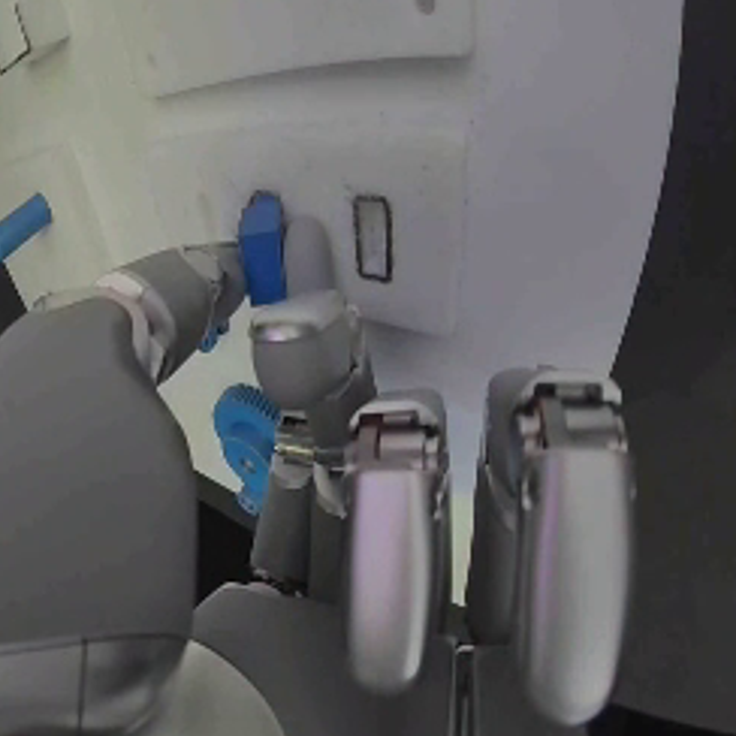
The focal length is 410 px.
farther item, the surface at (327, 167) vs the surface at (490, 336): the surface at (490, 336)
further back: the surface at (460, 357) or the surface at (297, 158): the surface at (460, 357)
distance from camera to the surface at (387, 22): 9 cm
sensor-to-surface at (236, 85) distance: 11 cm
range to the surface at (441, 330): 14 cm
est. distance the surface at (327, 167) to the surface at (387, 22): 4 cm
